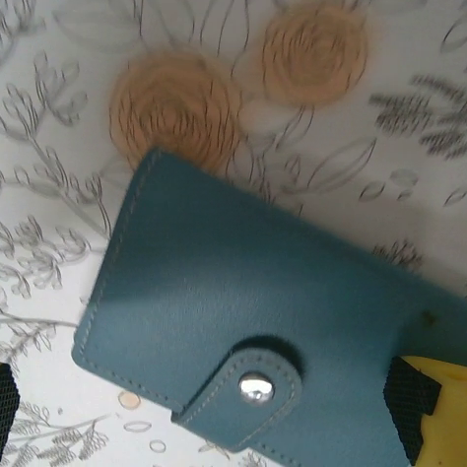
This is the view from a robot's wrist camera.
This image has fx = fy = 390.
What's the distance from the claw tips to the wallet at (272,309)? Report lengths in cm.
2.8 cm
